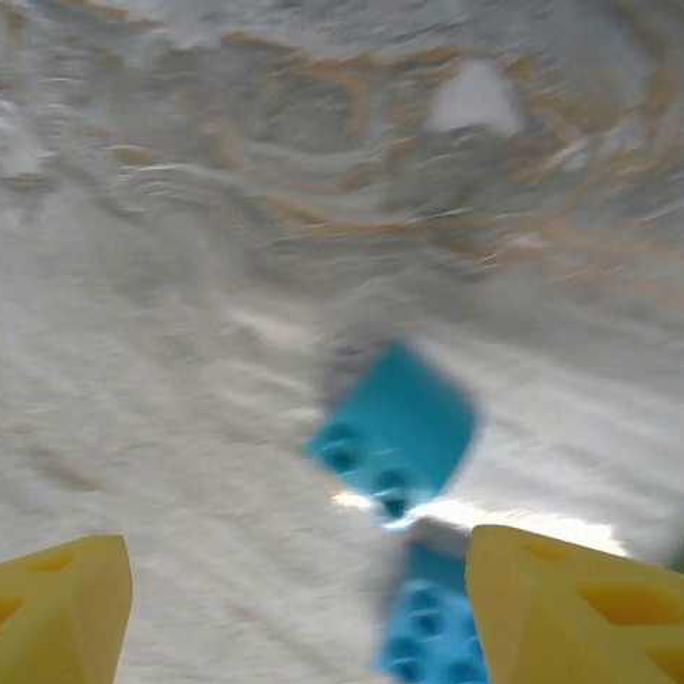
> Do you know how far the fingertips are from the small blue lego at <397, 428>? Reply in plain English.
The gap from the gripper tips to the small blue lego at <397, 428> is around 0.053 meters.
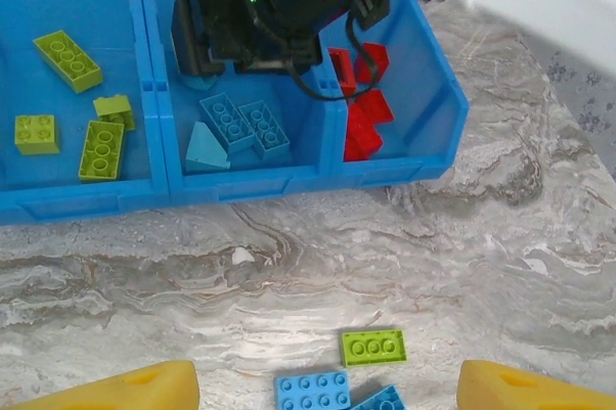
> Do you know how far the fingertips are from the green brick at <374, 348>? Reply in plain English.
The gap from the gripper tips to the green brick at <374, 348> is around 0.311 meters.
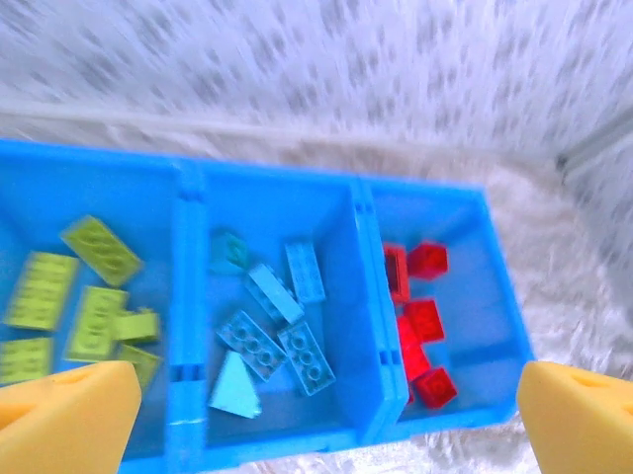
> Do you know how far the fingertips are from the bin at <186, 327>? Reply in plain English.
The gap from the gripper tips to the bin at <186, 327> is around 0.200 meters.
